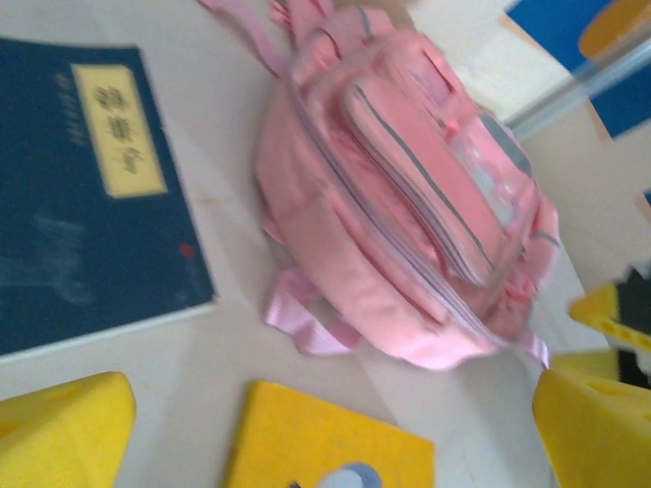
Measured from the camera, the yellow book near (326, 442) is 24 cm away.
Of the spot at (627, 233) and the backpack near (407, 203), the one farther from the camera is the spot at (627, 233).
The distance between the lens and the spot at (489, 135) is 53 cm.
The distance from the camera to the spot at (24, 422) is 7 cm.
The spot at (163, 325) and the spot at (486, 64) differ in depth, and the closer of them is the spot at (163, 325).
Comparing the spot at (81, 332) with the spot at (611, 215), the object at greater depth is the spot at (611, 215).
